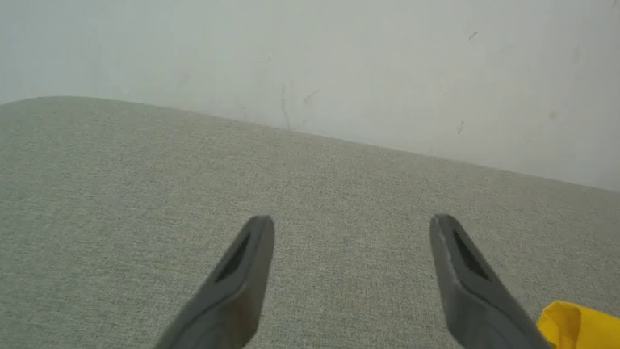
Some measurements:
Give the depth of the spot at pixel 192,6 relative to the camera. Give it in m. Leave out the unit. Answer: 0.551
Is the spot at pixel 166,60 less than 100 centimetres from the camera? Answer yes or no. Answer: Yes.
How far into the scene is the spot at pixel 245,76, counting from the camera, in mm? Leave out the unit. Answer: 593
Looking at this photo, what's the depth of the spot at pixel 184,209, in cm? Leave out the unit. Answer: 30.6
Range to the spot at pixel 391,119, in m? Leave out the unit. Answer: 0.590
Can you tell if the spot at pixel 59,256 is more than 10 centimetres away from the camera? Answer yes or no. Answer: Yes.
